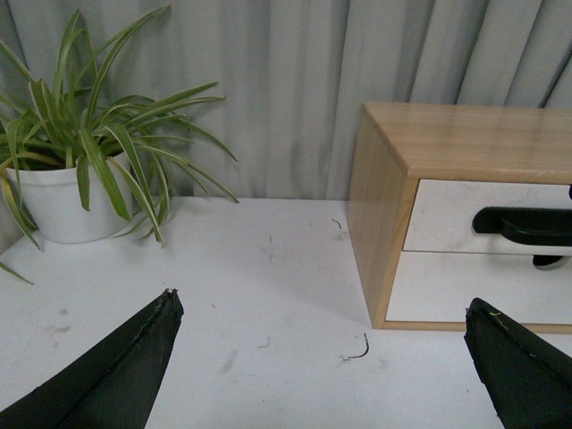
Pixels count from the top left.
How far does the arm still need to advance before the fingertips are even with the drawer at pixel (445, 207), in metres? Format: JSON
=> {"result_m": 0.218}
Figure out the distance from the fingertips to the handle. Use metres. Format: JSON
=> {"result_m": 0.315}
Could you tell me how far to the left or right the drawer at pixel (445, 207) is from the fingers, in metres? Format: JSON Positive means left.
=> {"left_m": -0.142}
